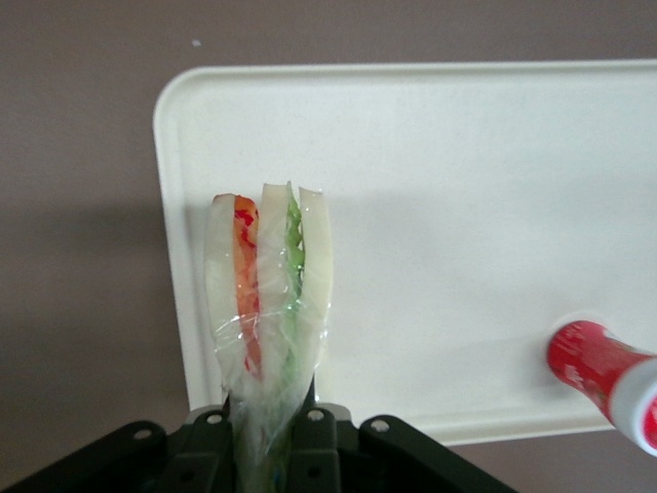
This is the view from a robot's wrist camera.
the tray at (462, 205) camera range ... 270 millimetres.
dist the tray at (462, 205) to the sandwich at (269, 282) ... 185 millimetres.
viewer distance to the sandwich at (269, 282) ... 126 millimetres.
